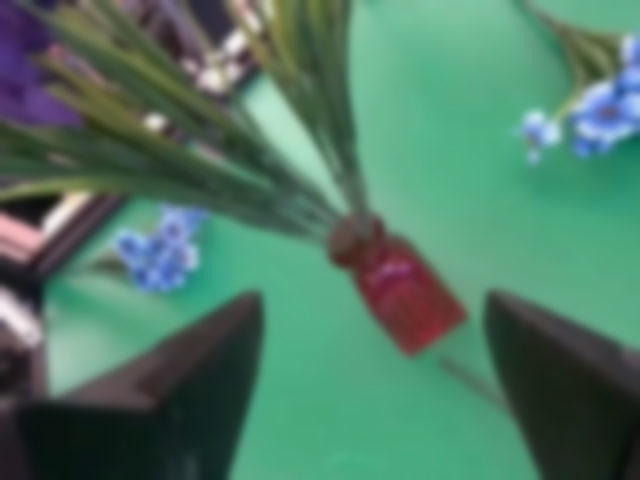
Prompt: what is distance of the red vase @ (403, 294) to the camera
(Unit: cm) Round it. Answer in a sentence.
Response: Seen from the camera, the red vase @ (403, 294) lies at a depth of 26 cm.

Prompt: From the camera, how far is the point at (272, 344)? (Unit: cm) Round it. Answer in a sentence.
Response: The depth of the point at (272, 344) is 38 cm.

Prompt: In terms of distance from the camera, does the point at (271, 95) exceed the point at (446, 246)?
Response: yes

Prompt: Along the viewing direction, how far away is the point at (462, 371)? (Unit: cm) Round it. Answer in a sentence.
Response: The point at (462, 371) lies at roughly 28 cm from the camera.

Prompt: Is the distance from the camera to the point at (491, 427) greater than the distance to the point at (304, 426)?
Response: no

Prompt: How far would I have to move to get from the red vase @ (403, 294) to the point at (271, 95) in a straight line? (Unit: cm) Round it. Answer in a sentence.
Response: In the real scene, the red vase @ (403, 294) and the point at (271, 95) are separated by 42 cm, point to point.

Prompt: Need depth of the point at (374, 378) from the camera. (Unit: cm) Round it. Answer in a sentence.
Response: The camera sees the point at (374, 378) at a depth of 31 cm.

